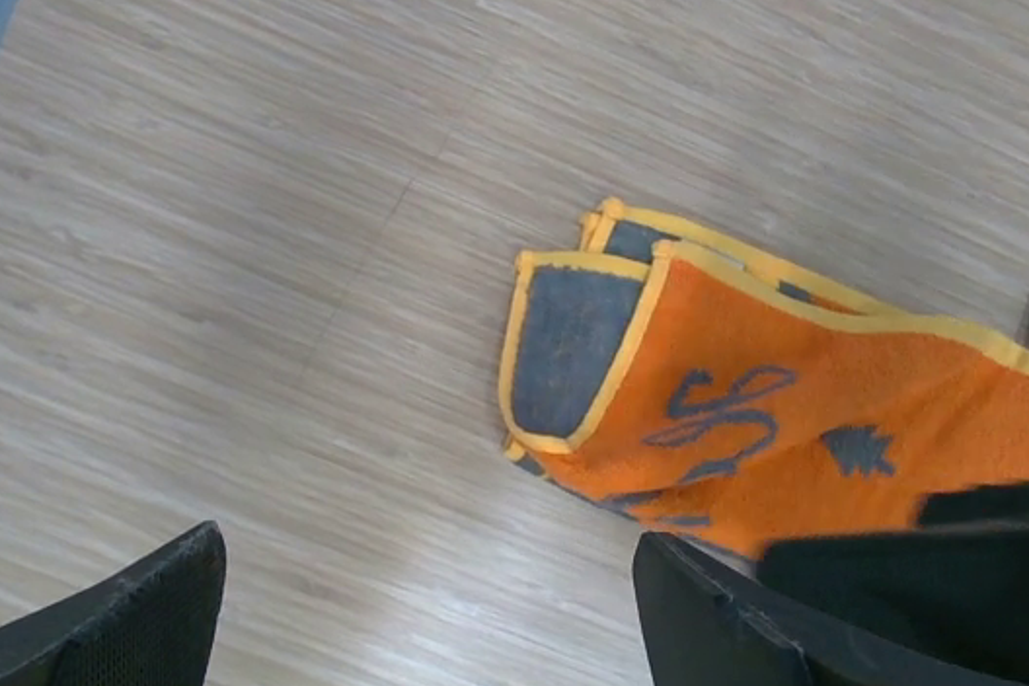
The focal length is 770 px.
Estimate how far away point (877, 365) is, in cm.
32.6
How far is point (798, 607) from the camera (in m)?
0.102
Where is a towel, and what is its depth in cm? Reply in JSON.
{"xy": [722, 396], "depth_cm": 32.8}
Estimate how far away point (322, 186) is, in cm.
32.7
